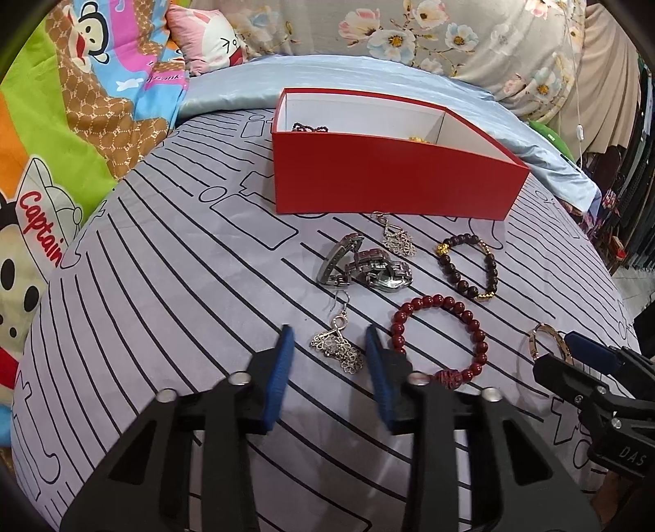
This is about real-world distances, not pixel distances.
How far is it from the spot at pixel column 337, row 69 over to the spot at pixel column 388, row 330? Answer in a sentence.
The real-world distance between the spot at pixel column 337, row 69 and the spot at pixel column 388, row 330 is approximately 840 mm.

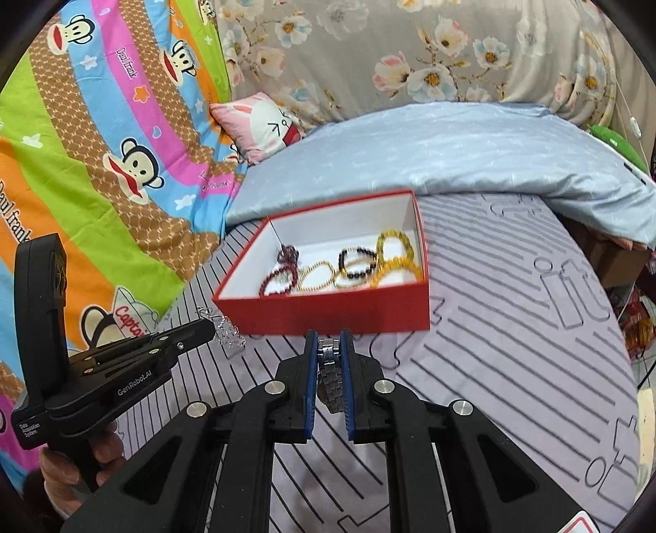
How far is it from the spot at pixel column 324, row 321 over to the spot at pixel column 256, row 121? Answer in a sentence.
The real-world distance between the spot at pixel column 324, row 321 and the spot at pixel column 256, row 121 is approximately 990 mm.

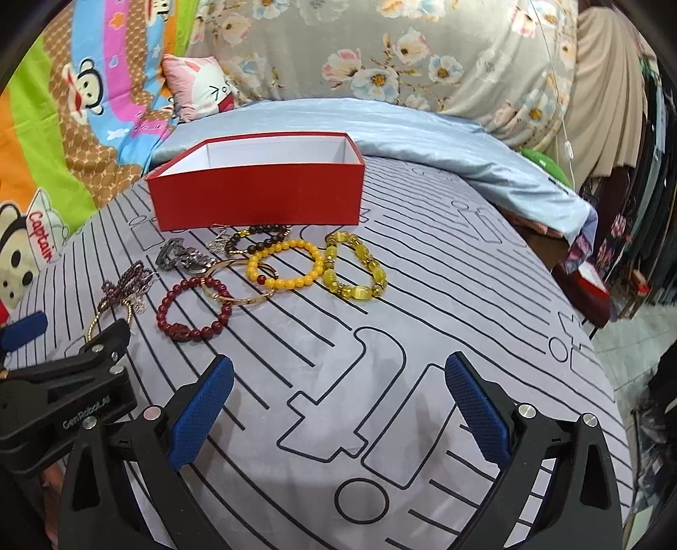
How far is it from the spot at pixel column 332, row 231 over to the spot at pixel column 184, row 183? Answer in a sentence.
The real-world distance between the spot at pixel column 332, row 231 and the spot at pixel column 184, row 183 is approximately 161 mm.

